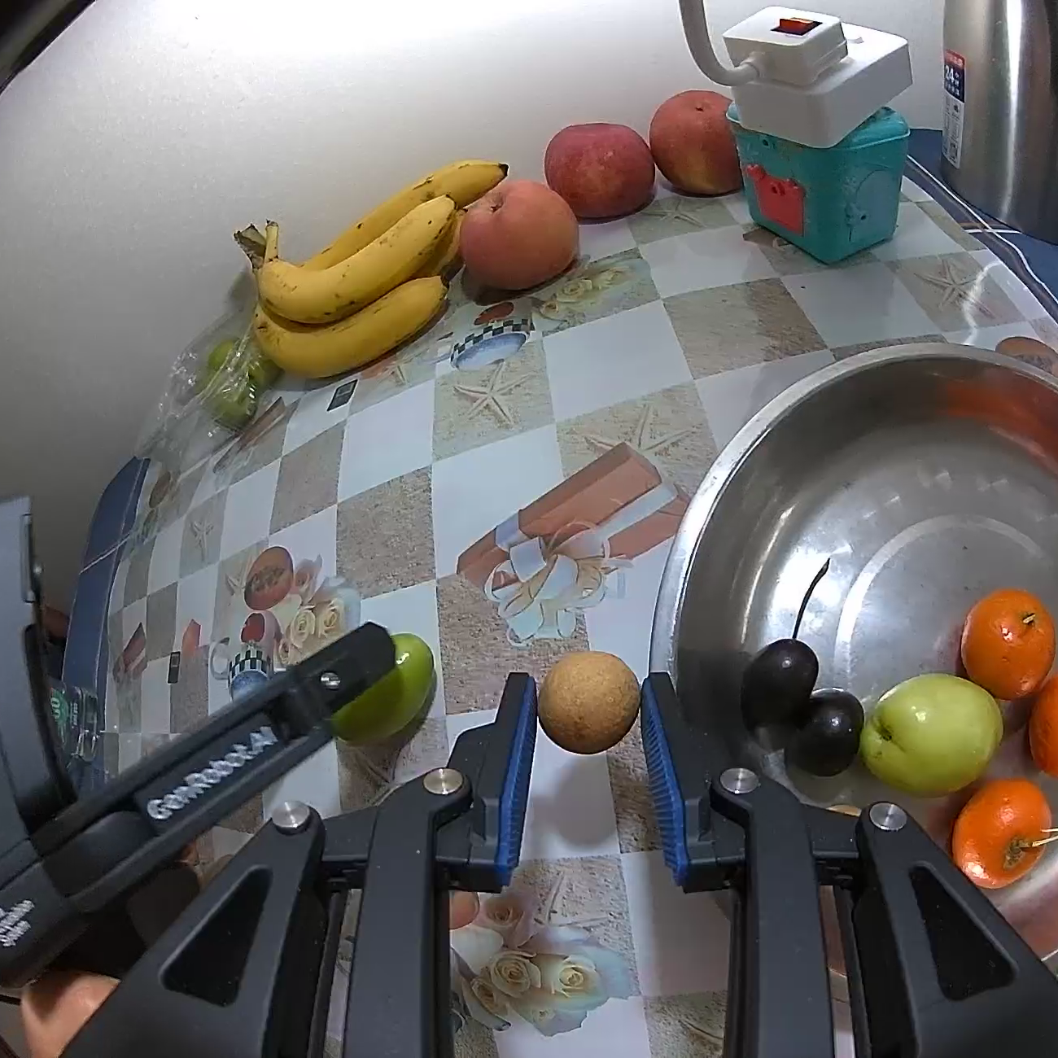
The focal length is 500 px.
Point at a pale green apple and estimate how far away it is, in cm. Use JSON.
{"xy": [931, 732], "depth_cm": 10.6}
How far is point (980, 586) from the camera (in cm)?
14.4
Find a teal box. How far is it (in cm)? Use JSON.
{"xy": [825, 187], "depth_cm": 16.9}
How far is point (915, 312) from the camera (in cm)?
18.9
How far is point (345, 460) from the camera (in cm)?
26.8
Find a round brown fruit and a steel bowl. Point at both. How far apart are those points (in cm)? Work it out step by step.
Round brown fruit: at (590, 701), depth ≈ 11.5 cm
Steel bowl: at (951, 456), depth ≈ 15.9 cm
Gap across the image ≈ 16.6 cm
Depth gap = 15.9 - 11.5 = 4.4 cm
Straight-line distance = √(gap across the image² + depth gap²) = √(16.6² + 4.4²) = 17.2 cm
